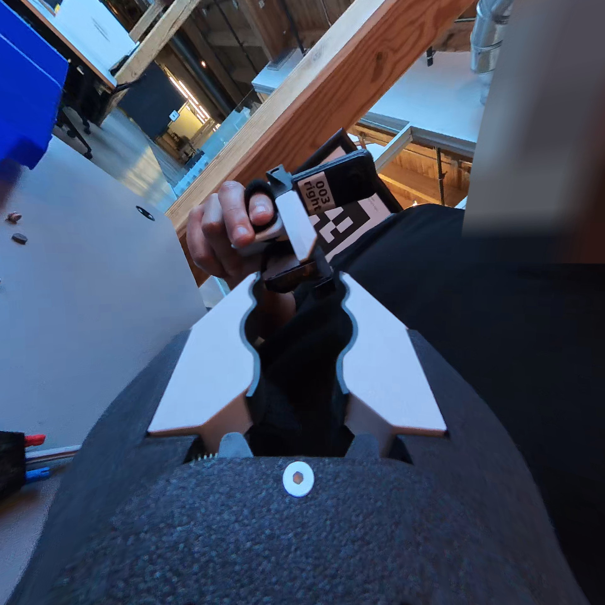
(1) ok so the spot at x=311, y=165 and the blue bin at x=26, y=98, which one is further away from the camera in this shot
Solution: the spot at x=311, y=165
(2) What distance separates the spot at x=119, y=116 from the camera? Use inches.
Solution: about 195.0 inches
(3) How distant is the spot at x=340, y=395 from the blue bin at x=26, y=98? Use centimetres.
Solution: about 31.6 centimetres
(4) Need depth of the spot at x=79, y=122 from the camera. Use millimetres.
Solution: about 3132 millimetres
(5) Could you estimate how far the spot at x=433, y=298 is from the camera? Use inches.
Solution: about 10.5 inches
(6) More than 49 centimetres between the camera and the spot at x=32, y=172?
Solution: no
